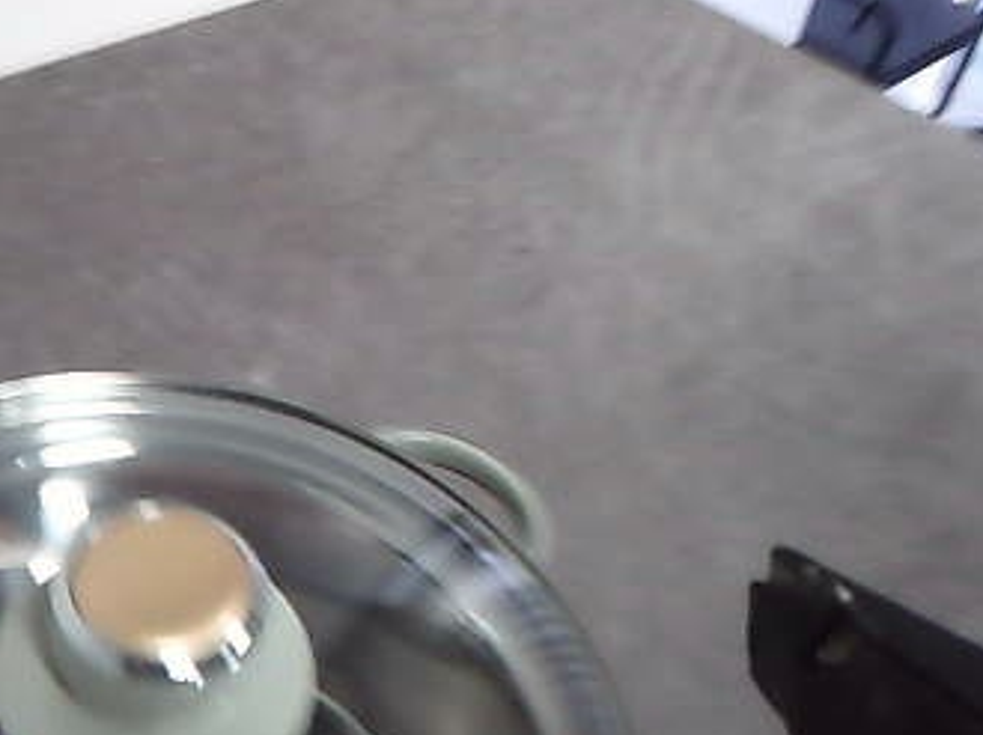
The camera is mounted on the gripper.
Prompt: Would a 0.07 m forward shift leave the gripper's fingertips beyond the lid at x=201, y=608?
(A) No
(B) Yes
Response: A

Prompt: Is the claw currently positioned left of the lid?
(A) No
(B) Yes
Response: A

